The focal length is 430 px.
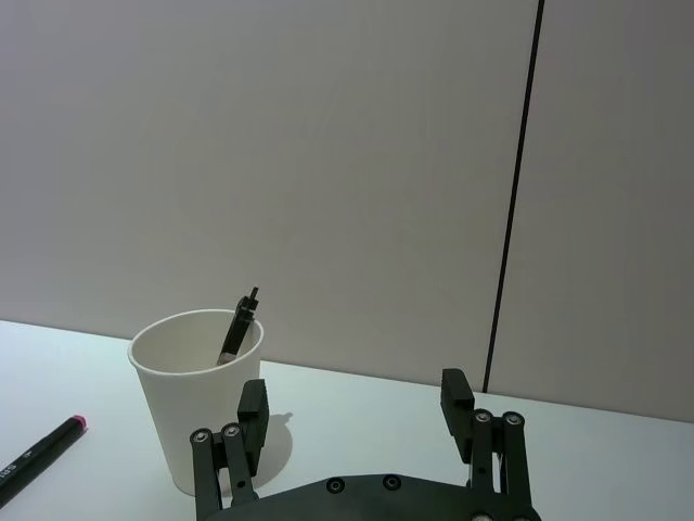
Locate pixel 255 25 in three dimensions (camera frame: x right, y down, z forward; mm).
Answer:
(-73, -197, 354)

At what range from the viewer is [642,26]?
286 mm

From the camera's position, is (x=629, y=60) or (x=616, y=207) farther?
(x=616, y=207)

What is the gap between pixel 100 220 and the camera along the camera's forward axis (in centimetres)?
47.0

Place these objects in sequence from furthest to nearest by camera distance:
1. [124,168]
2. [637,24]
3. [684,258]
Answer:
[124,168]
[684,258]
[637,24]

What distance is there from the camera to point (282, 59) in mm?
358

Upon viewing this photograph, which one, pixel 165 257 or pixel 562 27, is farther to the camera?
pixel 165 257

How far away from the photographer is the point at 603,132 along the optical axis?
1.030ft

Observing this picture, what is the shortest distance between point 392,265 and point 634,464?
0.250 meters

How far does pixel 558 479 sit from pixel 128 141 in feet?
1.596

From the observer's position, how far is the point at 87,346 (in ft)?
1.639

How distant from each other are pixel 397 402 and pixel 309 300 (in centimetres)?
13.1

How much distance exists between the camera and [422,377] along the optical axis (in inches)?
16.90

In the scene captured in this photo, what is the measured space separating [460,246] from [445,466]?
17.9 cm

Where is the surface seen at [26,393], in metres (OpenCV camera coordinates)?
(-0.312, 0.131, 0.417)

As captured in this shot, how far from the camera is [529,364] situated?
0.395 metres

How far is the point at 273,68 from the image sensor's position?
14.28 inches

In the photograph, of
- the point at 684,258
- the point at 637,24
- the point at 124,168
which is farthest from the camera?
the point at 124,168

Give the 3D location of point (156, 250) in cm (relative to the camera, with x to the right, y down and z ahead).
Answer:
(-20.4, -1.2, 46.4)

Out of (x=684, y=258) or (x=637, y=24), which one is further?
(x=684, y=258)

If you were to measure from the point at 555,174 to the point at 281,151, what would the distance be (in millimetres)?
231

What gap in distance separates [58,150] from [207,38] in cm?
21.7

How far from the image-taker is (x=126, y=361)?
0.469 meters
